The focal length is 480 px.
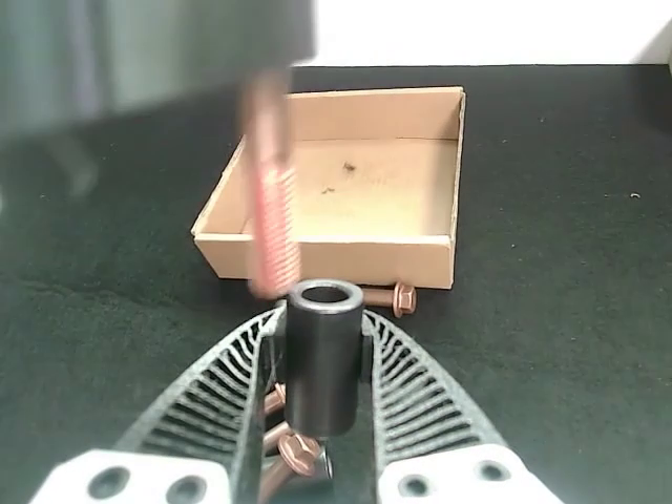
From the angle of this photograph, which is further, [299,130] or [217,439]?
[299,130]

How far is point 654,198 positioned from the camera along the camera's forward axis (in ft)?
1.01

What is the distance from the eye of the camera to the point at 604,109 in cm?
38.1

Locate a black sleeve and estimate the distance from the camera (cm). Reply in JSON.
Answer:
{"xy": [323, 368], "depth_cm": 11.6}

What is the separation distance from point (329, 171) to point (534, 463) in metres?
0.25

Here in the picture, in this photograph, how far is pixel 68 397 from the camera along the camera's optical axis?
29.8 centimetres

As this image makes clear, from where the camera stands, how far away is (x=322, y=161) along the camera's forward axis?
1.293ft

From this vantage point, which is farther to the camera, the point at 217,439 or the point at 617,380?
the point at 617,380

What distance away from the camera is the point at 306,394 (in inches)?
4.72

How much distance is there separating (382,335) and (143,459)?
0.204ft

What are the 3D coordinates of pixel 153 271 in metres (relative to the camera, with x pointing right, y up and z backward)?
(-0.133, -0.020, -0.359)

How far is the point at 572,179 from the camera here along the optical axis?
336 mm

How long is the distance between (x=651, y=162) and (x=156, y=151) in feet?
1.38

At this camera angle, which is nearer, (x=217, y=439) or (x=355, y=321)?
(x=217, y=439)

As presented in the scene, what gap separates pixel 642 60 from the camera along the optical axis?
40.7 cm

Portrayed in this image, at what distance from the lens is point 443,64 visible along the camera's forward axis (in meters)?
0.46

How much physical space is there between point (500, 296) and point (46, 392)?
289 millimetres

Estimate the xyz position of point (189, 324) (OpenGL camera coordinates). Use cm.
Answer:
(-9.4, -5.3, -31.7)
